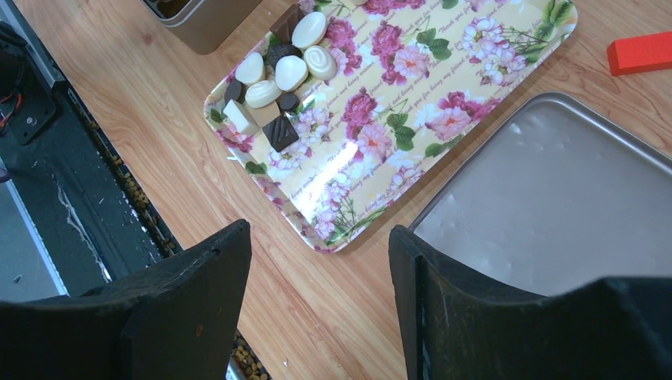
With respect to the chocolate at (x=280, y=134), the red block at (x=640, y=55) is positioned to the right in the frame.
On the horizontal axis of the image, the gripper is positioned relative to the floral tray at (x=435, y=57) on the left.
Looking at the image, the chocolate at (x=280, y=134) is positioned relative to the floral tray at (x=435, y=57) in this vertical direction: down.
Sliding the red block at (x=640, y=55) over to the chocolate at (x=280, y=134) would move it in the image in this vertical direction: down.
